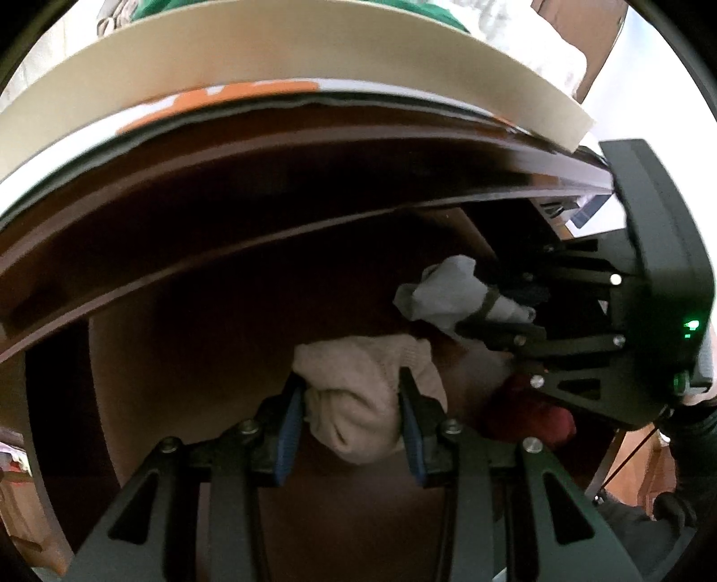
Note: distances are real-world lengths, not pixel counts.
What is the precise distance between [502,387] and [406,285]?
11.6 cm

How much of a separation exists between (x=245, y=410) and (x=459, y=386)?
0.15 meters

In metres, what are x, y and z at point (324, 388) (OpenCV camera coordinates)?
(-0.010, 0.031, 0.098)

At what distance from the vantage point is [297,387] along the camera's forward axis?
102mm

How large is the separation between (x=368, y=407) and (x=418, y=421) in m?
0.02

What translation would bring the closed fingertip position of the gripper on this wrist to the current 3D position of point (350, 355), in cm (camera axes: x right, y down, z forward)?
(0.0, -1.6, -2.8)

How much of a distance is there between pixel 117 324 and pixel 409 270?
24.4 cm

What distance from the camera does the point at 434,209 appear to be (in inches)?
10.87

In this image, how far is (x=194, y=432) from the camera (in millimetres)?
139

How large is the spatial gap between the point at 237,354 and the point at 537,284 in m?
0.20

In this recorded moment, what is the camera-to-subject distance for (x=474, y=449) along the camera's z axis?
64mm

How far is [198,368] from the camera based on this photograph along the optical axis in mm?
158

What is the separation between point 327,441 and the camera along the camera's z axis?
97 millimetres

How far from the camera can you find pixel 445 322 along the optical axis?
6.89 inches

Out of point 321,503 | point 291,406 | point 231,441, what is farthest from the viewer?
point 321,503

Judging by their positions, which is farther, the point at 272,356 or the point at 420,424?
the point at 272,356

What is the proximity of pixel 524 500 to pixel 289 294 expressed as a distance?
18.4cm

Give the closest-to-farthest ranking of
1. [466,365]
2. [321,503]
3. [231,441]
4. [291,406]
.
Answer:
1. [231,441]
2. [291,406]
3. [321,503]
4. [466,365]

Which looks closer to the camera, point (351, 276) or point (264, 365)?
point (264, 365)

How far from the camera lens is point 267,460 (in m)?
0.07

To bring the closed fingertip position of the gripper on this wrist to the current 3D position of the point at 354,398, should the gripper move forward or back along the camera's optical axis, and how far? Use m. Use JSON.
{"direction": "back", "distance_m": 0.034}

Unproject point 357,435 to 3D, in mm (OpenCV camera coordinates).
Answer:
(3, 47, 92)

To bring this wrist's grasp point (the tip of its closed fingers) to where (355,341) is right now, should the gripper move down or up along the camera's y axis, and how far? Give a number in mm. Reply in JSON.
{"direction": "up", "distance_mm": 21}

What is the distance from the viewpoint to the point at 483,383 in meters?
0.19

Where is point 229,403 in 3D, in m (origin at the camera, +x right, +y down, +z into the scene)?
(-0.077, 0.061, 0.154)

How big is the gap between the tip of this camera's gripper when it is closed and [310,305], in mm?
80

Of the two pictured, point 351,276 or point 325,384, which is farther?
point 351,276
